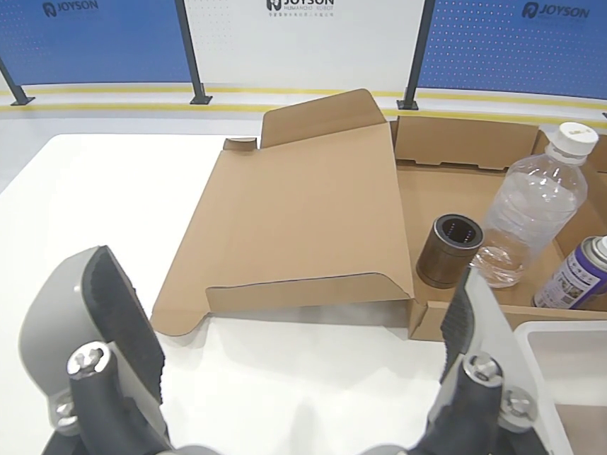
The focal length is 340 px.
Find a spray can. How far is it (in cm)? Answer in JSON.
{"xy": [586, 277], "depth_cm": 29.2}
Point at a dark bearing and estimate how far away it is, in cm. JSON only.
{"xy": [448, 251], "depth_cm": 33.6}
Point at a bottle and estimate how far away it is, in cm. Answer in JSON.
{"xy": [533, 217], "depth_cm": 29.7}
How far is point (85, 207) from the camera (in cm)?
48.7
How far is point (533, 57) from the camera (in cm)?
205.8
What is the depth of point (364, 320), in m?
0.358
